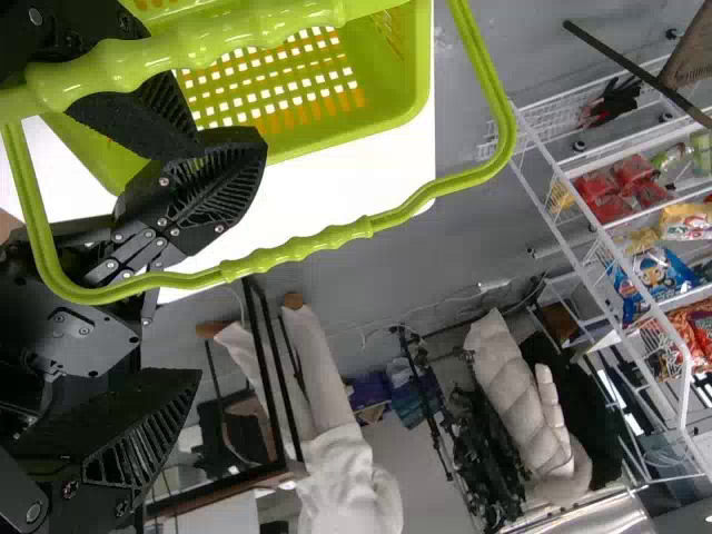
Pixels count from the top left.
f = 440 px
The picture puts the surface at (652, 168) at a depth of 1.51 metres.
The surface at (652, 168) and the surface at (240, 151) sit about 1.70 metres from each other.
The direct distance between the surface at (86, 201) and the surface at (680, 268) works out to 1.63 metres.
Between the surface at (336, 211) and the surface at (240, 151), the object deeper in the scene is the surface at (336, 211).
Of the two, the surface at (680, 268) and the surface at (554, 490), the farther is the surface at (554, 490).
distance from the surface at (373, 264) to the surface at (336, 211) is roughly 1.73 metres
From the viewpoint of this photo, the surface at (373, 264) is 2.52 metres away.
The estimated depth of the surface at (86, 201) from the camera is 0.59 metres.
